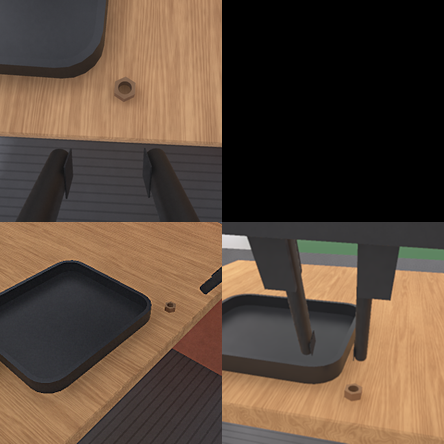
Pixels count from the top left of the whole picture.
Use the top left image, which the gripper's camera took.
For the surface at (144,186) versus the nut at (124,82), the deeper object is the surface at (144,186).
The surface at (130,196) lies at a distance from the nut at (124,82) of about 75.1 cm.
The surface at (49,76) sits 21.7 cm from the camera.
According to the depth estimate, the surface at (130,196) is 86.5 cm from the camera.
